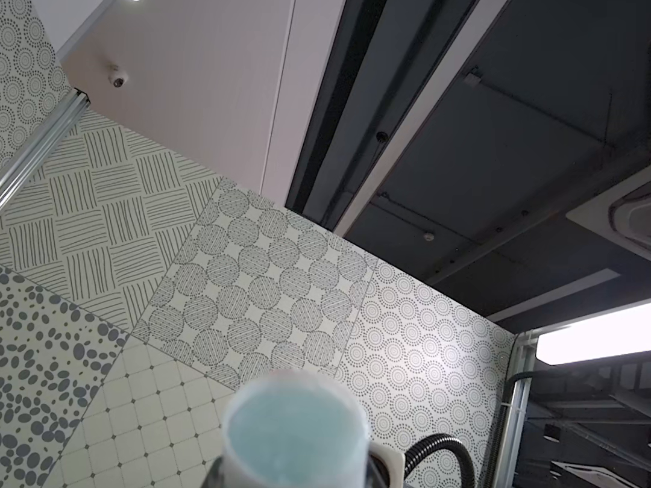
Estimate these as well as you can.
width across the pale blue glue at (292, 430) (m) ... 0.017
